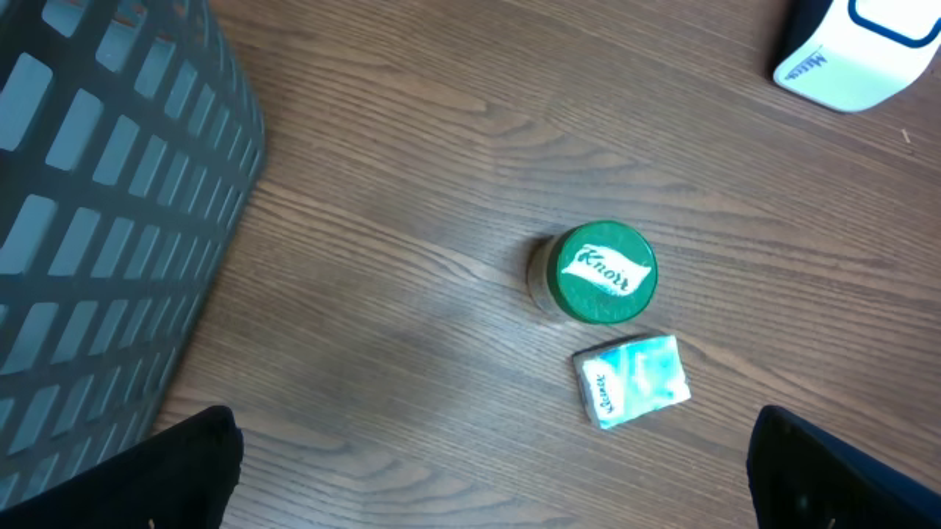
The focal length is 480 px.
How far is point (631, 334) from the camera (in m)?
0.382
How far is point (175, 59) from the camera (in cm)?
19.2
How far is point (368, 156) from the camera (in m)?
0.372
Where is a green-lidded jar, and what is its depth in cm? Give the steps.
Position in the image: (593, 276)
Endpoints: (593, 222), (593, 324)
Apparent span = 324 - 222 = 102 px
Actual span ~ 6.3 cm
Depth = focal length * actual span / apparent span = 480 * 6.3 / 102 = 29.6 cm
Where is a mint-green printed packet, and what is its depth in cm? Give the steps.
Position in the image: (632, 376)
Endpoints: (582, 394), (681, 365)
Apparent span = sqrt((681 - 582)**2 + (394 - 365)**2) = 103 px
Actual span ~ 7.7 cm
Depth = focal length * actual span / apparent span = 480 * 7.7 / 103 = 35.9 cm
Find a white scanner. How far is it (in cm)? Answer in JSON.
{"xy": [860, 43], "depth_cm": 35.2}
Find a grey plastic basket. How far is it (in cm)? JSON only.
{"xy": [133, 122], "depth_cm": 17.8}
